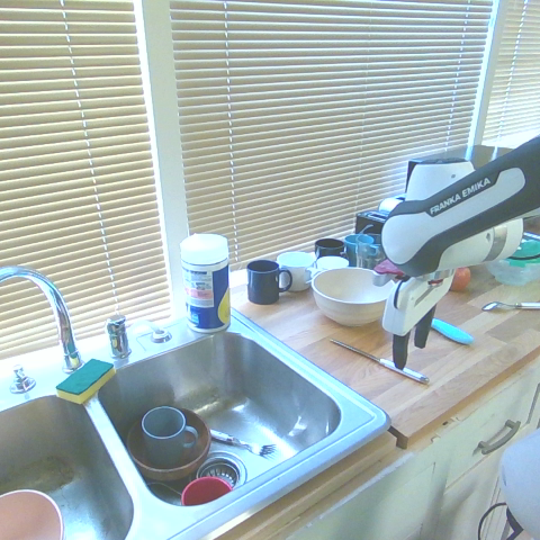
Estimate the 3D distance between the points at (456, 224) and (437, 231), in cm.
2.6
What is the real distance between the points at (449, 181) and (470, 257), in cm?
11.9
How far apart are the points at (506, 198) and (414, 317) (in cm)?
30.2
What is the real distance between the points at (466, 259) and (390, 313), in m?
0.150
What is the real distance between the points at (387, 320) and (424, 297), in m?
0.082
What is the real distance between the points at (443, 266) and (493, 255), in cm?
7.2
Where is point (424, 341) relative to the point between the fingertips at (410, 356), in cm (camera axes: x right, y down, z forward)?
3.3, -2.4, 1.4
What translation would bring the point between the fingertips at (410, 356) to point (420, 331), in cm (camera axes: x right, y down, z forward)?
2.4, -4.3, 1.3
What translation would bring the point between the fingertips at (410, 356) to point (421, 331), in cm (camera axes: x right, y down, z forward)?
2.6, -4.3, 1.2
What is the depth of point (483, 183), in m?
0.458
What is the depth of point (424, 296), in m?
0.718
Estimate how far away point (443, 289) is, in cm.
77.5
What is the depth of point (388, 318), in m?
0.686
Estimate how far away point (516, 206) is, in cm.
43.2
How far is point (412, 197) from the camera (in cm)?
65.9
